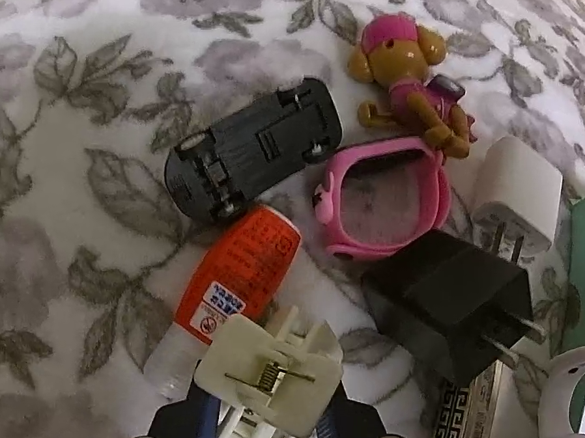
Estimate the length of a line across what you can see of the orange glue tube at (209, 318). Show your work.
Real size ≈ 7.7 cm
Edges: (160, 391), (281, 213)
Apparent size = √((281 − 160)² + (391 − 213)²) = 215 px
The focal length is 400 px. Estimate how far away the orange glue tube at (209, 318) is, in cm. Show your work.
Distance from the camera = focal length × real size / apparent size = 400 × 7.7 / 215 = 14.3 cm
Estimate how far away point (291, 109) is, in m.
0.147
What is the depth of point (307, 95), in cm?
14.8
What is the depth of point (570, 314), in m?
0.159
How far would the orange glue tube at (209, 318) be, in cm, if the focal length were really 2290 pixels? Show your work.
Distance from the camera = focal length × real size / apparent size = 2290 × 7.7 / 215 = 82.0 cm
